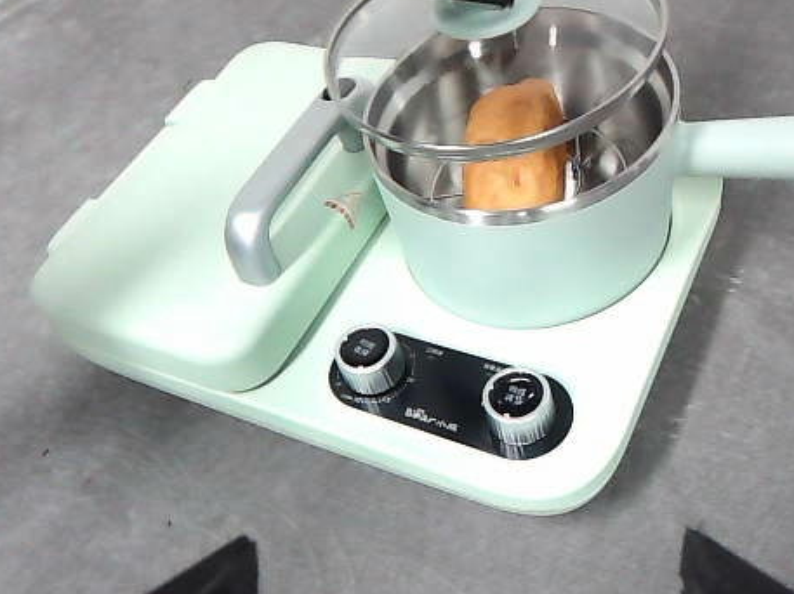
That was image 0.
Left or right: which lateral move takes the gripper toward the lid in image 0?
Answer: right
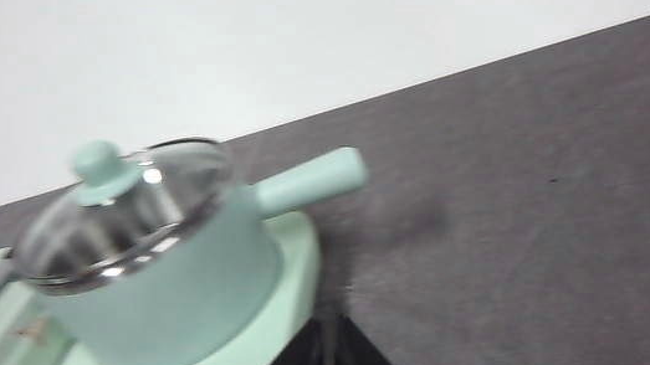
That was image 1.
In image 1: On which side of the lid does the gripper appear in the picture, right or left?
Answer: right
